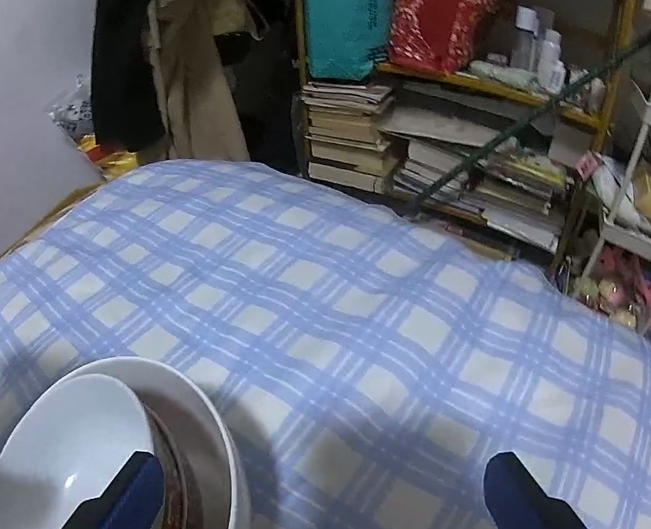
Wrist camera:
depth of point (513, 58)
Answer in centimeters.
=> 75.1 centimeters
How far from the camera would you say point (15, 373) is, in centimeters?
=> 23.7 centimeters
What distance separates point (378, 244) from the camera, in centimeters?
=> 33.8 centimeters
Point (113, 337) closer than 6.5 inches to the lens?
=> no
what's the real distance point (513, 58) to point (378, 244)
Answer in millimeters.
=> 701 millimeters
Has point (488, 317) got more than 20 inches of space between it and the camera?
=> no
